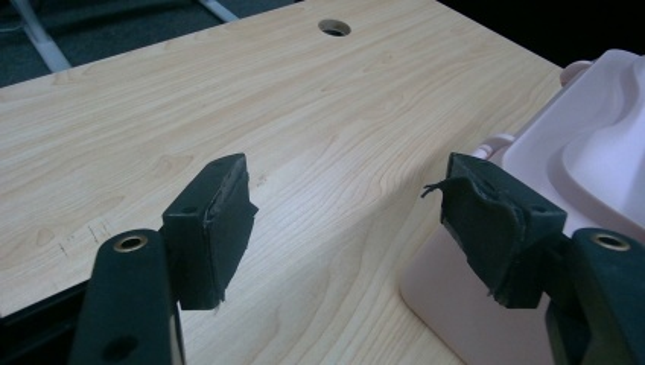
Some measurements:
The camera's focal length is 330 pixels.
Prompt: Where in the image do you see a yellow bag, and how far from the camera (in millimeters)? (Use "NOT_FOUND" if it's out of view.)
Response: NOT_FOUND

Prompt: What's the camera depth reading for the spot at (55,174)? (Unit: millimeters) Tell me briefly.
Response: Around 275 millimetres.

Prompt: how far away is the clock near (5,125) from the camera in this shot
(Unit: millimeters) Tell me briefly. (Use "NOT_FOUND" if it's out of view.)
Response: NOT_FOUND

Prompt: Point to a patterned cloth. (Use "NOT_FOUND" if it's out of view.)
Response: NOT_FOUND

